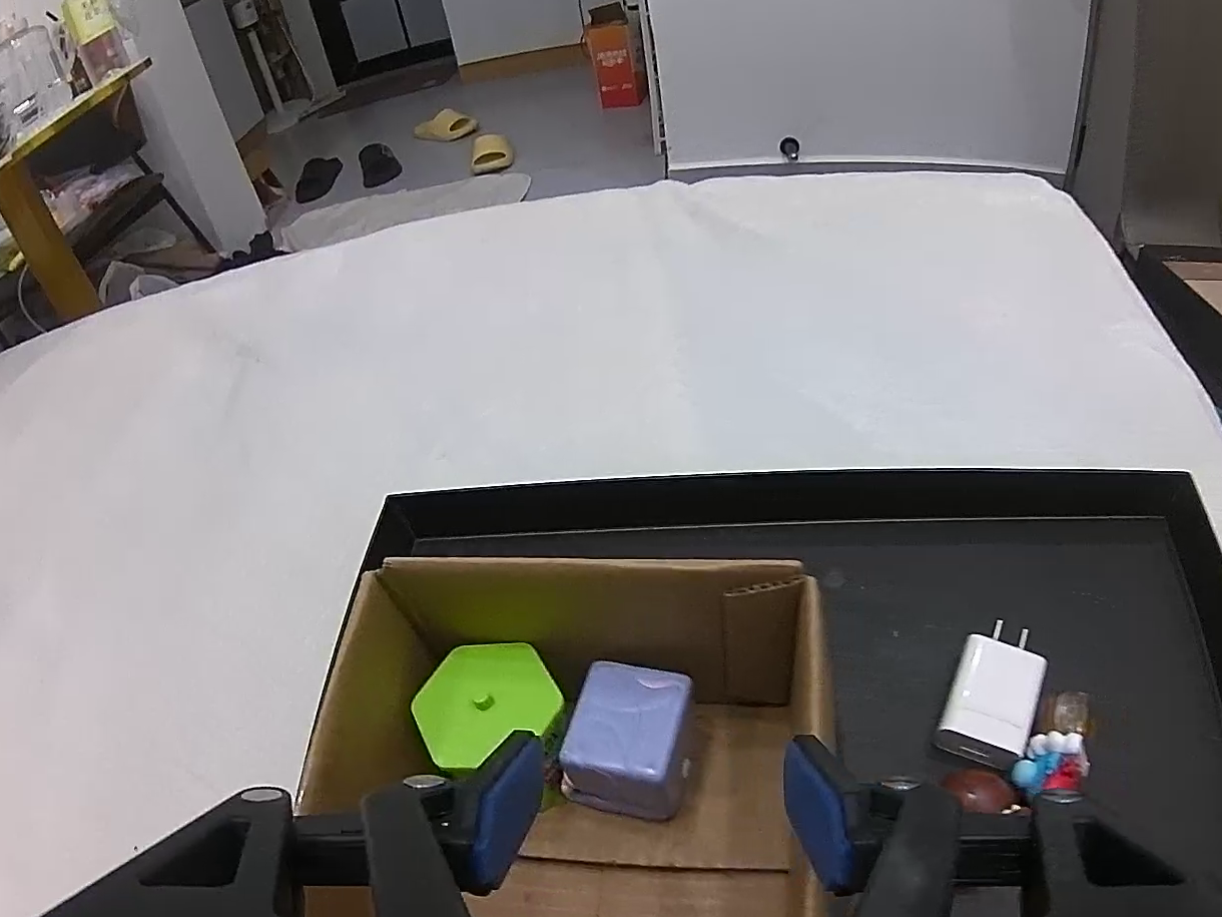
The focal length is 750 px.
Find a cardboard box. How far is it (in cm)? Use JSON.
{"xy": [609, 41], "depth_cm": 156.9}
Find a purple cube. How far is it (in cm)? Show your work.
Pixel: (626, 760)
Edges: (567, 729), (685, 750)
Span in the image = sqrt((685 - 567)**2 + (750 - 729)**2) = 120 px
True span ~ 3.8 cm
Depth = focal length * true span / span in the image = 750 * 3.8 / 120 = 23.8 cm
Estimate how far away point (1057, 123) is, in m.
1.148
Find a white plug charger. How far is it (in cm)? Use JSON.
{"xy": [988, 720], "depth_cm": 25.0}
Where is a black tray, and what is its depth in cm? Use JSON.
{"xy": [1110, 565], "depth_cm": 29.7}
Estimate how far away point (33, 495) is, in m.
0.454
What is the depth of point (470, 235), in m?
0.546
